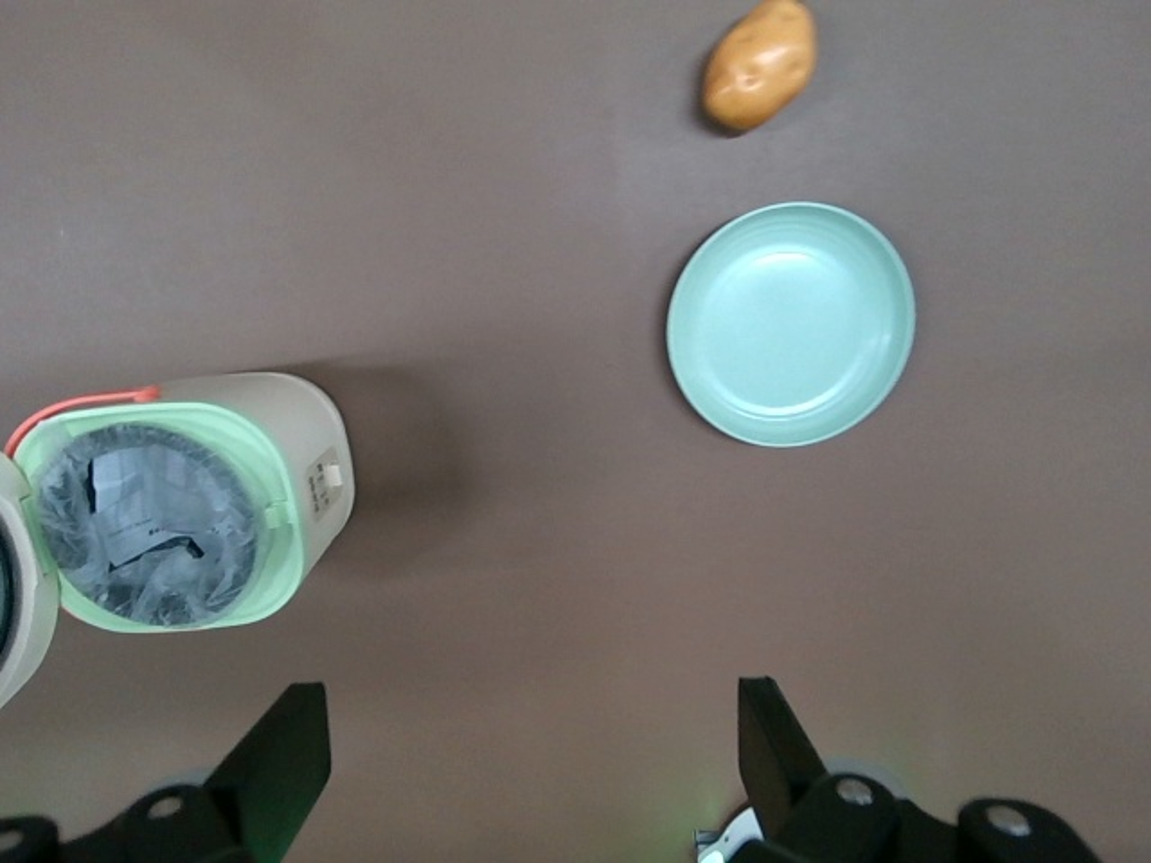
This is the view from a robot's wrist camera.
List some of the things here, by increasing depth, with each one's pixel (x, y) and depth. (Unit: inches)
1. white and green container: [200, 502], 17.1 in
2. clear plastic bag: [148, 524], 17.2 in
3. brown potato: [767, 60], 19.0 in
4. light blue plate: [790, 324], 22.8 in

